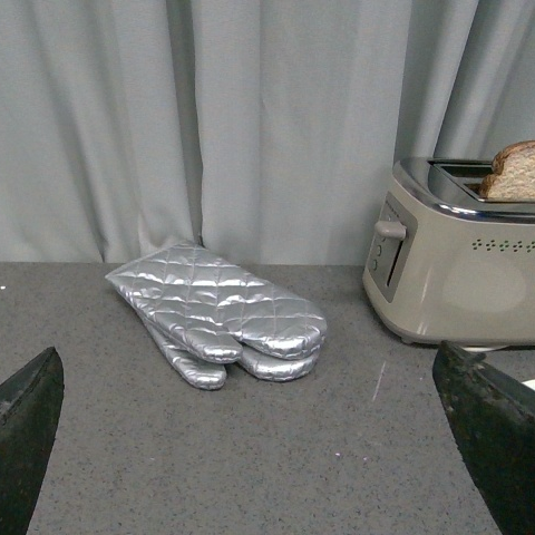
- If the end effector travels 18 in straight along where it's pointed, does it stop short of the toaster?
- No
- Left or right: which way must the jaws travel to line up with the toaster?
- Right
